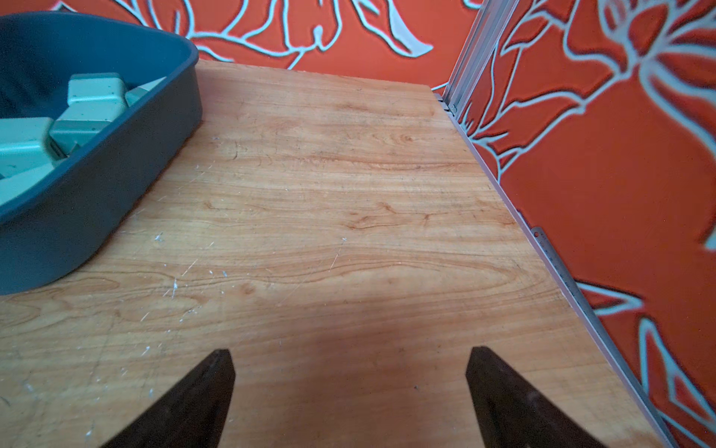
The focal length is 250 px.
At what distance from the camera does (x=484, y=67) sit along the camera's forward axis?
0.411 meters

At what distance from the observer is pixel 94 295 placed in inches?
6.23

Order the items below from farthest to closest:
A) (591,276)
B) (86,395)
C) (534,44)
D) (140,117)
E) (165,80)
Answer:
(534,44) → (591,276) → (165,80) → (140,117) → (86,395)

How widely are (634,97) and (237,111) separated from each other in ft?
1.322

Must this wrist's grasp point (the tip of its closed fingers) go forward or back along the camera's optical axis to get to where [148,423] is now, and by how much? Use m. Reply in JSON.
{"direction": "back", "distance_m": 0.032}

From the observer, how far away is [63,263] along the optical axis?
0.151 meters

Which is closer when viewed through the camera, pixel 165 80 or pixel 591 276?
pixel 165 80

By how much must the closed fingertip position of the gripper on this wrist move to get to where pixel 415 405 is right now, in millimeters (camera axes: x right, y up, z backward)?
(39, -55, -56)

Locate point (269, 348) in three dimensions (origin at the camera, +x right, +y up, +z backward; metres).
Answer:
(-0.050, -0.076, -0.157)

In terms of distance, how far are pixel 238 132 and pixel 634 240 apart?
39.7cm

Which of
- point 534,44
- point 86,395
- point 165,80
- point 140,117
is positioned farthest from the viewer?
point 534,44

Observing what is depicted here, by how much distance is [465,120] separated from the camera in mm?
451

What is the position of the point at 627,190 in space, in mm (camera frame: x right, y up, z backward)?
(255, 24, -230)

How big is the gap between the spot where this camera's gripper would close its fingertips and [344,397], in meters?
0.071

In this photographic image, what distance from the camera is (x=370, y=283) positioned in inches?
7.71

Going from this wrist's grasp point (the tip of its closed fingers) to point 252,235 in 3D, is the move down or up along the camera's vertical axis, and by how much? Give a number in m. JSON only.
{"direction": "up", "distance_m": 0.038}

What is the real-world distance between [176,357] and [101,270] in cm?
8.1

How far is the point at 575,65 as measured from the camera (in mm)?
279

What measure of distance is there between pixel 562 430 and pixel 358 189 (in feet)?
0.708

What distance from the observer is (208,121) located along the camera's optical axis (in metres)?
0.282

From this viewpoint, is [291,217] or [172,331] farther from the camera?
[291,217]

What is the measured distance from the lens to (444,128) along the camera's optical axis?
1.198 ft

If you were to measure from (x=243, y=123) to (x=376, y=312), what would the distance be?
244 millimetres

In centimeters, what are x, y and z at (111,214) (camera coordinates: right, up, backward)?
(-16.4, 0.2, -17.2)

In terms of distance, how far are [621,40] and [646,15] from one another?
0.064ft

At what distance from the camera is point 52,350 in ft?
0.454

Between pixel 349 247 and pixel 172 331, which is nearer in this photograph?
pixel 172 331
